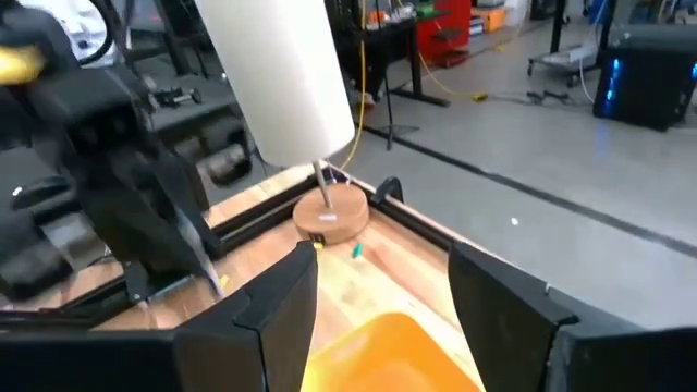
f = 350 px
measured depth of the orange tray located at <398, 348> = 1.3 ft
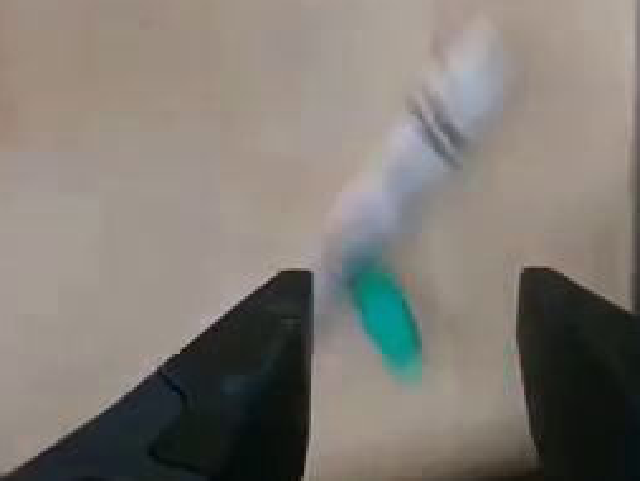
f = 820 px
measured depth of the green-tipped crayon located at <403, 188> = 0.6 ft
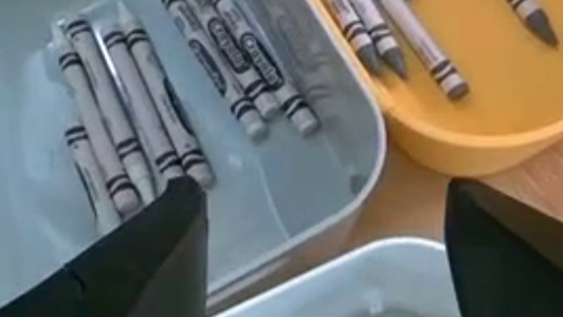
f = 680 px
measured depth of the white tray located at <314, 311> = 0.7 ft
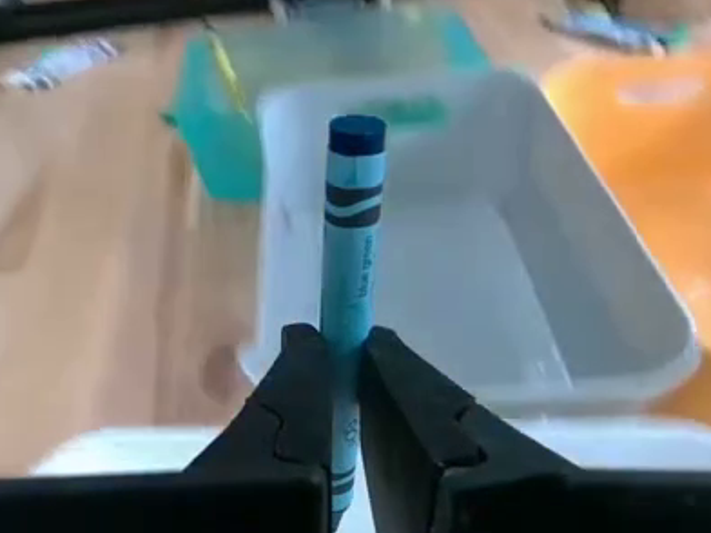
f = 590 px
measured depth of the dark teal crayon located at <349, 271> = 0.3 ft
